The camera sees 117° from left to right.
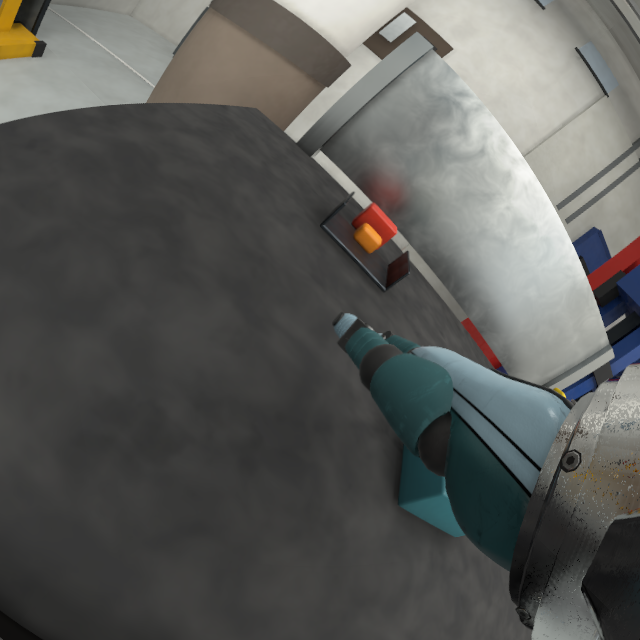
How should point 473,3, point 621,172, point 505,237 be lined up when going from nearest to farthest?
point 505,237 < point 473,3 < point 621,172

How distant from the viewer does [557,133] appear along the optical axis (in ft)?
8.704

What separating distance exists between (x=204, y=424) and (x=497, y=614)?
39.6cm

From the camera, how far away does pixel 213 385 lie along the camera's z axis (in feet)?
0.539

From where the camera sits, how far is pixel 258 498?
144mm

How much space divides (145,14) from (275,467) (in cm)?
628.8

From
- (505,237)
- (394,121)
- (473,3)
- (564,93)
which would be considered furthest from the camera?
(564,93)

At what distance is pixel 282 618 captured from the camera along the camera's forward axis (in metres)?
0.106

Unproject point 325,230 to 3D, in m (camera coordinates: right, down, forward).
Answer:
(0.007, -0.109, 0.372)

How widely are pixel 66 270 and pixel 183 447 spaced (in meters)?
0.112

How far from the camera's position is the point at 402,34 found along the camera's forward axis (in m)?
2.589

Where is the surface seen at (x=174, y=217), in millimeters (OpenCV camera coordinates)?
(-109, -77, 209)

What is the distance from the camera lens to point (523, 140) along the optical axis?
294.3cm

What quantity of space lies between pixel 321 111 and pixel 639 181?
184.59 inches

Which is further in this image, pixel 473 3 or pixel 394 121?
pixel 473 3

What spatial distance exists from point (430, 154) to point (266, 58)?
0.812 metres

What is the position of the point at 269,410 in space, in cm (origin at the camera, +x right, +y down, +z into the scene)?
(-3.0, 5.5, 18.2)

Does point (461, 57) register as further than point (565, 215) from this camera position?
No

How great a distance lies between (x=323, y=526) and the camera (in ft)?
0.520

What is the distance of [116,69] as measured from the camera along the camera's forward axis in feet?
5.664

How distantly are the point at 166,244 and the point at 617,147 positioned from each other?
5.187 meters

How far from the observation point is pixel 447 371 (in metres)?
0.088

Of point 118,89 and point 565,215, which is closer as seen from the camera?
point 118,89
